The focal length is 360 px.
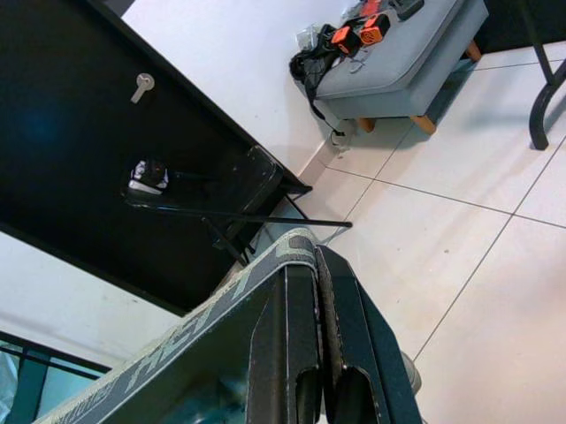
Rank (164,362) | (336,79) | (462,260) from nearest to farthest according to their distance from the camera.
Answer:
(164,362)
(462,260)
(336,79)

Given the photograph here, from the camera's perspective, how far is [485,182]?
0.97 m

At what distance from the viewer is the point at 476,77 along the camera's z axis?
1224 millimetres

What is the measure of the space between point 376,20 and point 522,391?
1049 millimetres

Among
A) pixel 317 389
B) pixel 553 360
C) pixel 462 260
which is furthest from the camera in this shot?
pixel 462 260

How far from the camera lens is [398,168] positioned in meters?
1.24

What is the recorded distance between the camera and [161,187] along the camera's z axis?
3.823ft

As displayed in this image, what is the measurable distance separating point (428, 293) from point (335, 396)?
95.1 centimetres

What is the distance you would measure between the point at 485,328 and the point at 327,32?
1.10 metres

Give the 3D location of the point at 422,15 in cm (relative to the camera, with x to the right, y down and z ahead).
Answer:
(41.4, -56.8, 105.1)

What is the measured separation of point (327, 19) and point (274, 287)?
1531mm

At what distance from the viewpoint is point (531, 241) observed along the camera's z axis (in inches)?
32.42

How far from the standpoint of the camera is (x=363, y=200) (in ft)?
4.20

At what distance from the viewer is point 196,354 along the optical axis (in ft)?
0.38

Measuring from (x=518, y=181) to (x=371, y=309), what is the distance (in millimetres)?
1016

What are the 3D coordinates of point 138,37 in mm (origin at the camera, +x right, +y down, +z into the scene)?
(-471, -557, 1167)

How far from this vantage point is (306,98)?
1.44 meters

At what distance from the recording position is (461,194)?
100.5cm

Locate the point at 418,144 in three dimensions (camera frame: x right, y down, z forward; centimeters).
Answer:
(47.5, -22.0, 123.9)

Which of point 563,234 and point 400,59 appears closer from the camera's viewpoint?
point 563,234

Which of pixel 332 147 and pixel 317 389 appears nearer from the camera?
pixel 317 389

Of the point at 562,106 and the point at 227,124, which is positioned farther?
the point at 227,124

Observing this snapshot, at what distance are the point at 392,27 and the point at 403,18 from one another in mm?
41
